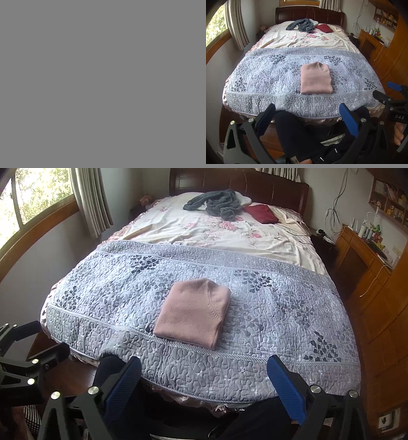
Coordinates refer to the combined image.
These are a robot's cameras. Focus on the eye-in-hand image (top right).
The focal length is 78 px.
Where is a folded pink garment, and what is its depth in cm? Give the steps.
Position in the image: (316, 79)
Edges: (300, 77), (330, 77)
Span in the image = 330 - 300 = 30 px
True span: about 22.7 cm
Depth = focal length * true span / span in the image = 78 * 22.7 / 30 = 59.0 cm
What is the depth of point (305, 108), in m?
0.471
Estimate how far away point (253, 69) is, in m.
0.610
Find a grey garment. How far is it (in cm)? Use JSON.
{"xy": [303, 25], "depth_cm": 122.9}
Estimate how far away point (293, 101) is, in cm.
48.4
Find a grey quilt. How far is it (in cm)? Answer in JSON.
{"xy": [262, 75], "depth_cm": 57.4}
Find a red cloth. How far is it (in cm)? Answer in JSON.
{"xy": [324, 28], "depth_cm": 131.9}
